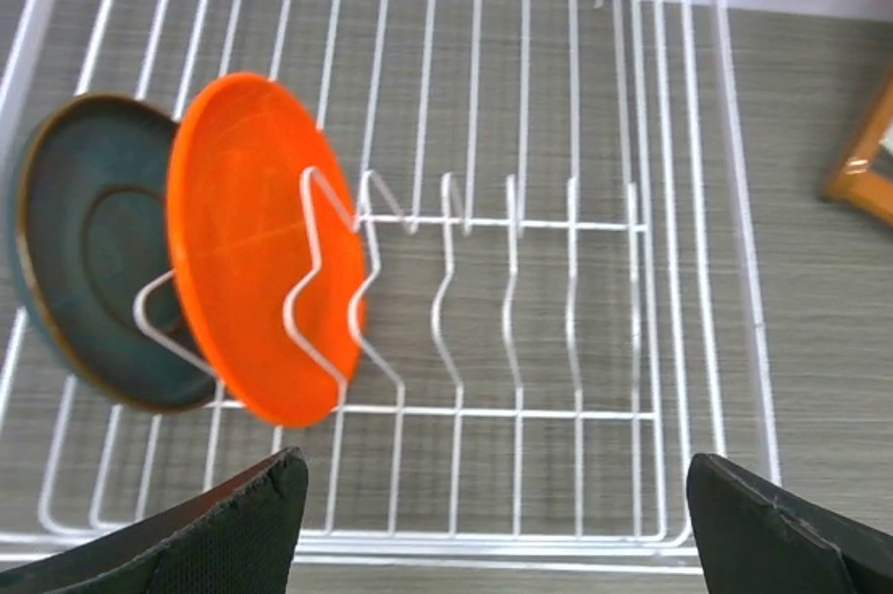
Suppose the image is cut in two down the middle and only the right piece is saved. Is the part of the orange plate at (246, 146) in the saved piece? no
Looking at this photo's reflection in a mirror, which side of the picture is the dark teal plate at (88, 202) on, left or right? right
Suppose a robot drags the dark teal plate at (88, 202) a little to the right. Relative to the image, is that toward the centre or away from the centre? toward the centre
